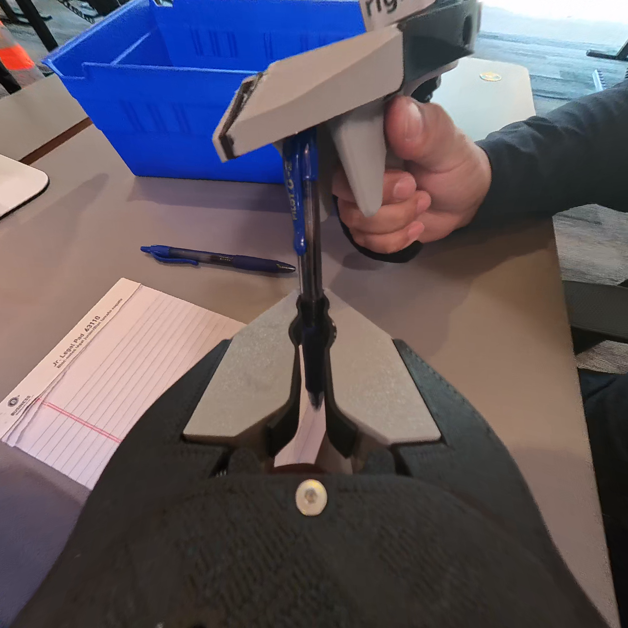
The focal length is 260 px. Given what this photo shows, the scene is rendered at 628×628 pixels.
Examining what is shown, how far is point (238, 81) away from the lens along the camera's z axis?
8.26 inches

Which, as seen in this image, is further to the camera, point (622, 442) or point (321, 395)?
point (622, 442)

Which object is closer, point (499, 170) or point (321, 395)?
point (321, 395)

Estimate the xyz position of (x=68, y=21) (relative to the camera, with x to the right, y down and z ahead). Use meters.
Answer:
(-2.499, -2.979, 2.683)

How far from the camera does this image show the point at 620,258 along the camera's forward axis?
126.4 centimetres

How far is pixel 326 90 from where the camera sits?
0.074m

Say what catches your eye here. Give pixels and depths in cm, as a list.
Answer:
- grey table (459,340): 20.3 cm

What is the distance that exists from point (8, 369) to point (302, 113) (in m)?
0.263

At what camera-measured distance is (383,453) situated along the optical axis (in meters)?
0.060

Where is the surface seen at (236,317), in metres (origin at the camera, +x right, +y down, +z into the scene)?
(-0.062, 0.003, 0.211)

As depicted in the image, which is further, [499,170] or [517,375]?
[499,170]

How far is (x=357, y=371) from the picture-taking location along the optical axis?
0.082m

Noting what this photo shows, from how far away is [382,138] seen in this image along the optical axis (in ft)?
0.365

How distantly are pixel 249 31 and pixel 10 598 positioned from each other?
1.758 ft

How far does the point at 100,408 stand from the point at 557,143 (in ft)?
1.277

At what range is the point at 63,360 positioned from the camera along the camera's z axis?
7.52 inches

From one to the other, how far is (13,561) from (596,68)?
4148 mm

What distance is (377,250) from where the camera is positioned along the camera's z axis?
18.0cm
